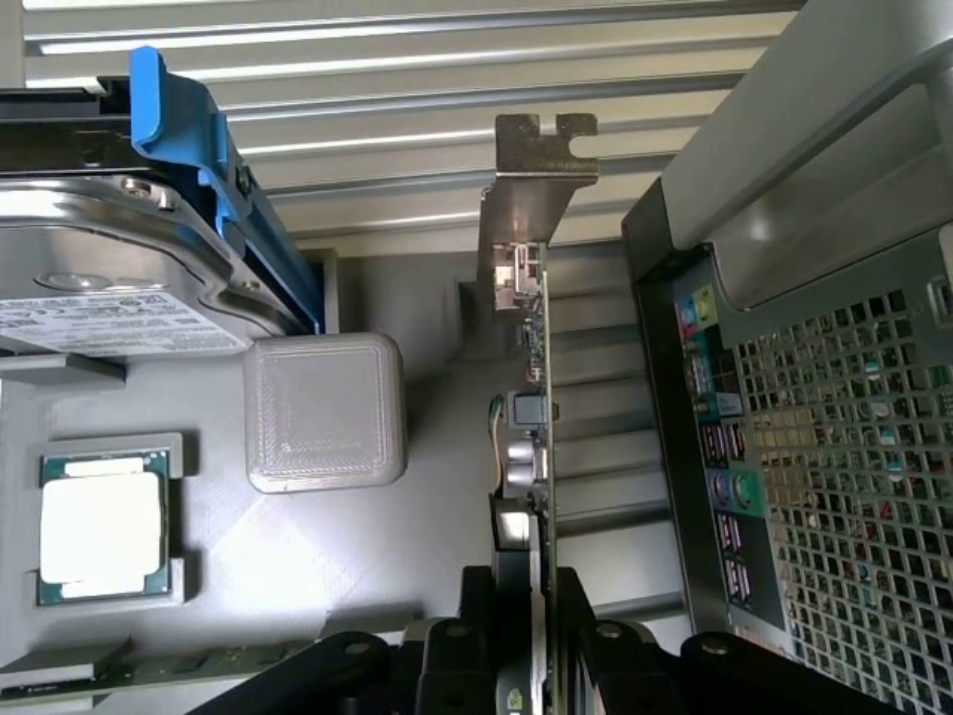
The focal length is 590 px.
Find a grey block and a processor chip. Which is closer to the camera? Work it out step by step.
Grey block: at (325, 411), depth ≈ 10.8 cm
Processor chip: at (102, 523), depth ≈ 21.8 cm
Depths: 10.8 < 21.8
Closer: grey block
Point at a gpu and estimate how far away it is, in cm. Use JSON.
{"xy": [539, 434], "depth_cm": 13.2}
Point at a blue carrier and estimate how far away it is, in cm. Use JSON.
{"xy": [186, 122], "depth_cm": 10.1}
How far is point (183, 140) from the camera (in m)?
0.101
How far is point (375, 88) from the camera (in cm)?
27.7
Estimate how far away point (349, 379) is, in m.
0.109
